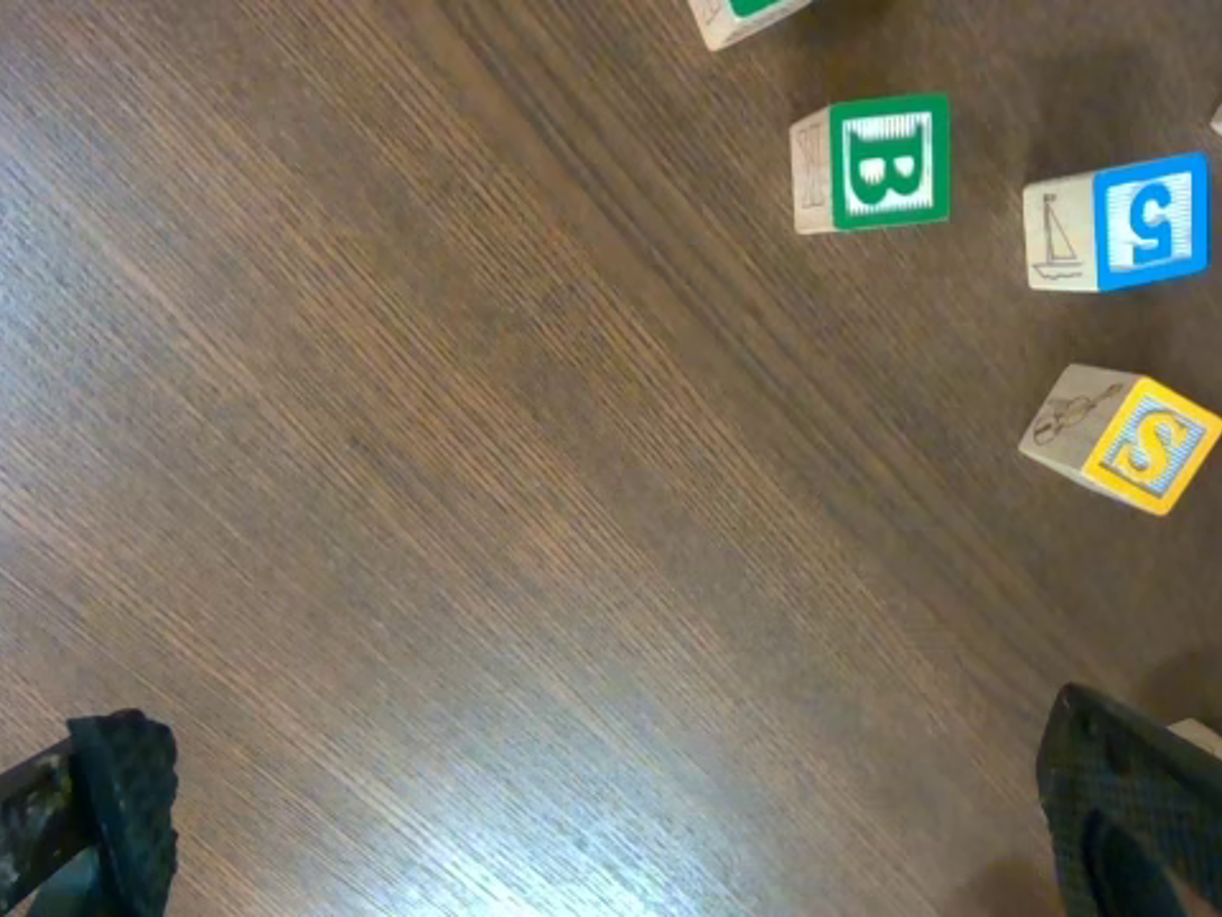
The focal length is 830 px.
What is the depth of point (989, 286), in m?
0.241
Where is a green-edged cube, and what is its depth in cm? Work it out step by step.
Position in the image: (871, 143)
Edges: (867, 101), (876, 228)
Apparent size = sqrt((876 - 867)^2 + (228 - 101)^2) = 127 px
Actual size: about 3.0 cm
Depth = focal length * actual size / apparent size = 830 * 3.0 / 127 = 19.6 cm
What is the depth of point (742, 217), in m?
0.233
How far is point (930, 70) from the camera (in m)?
0.227
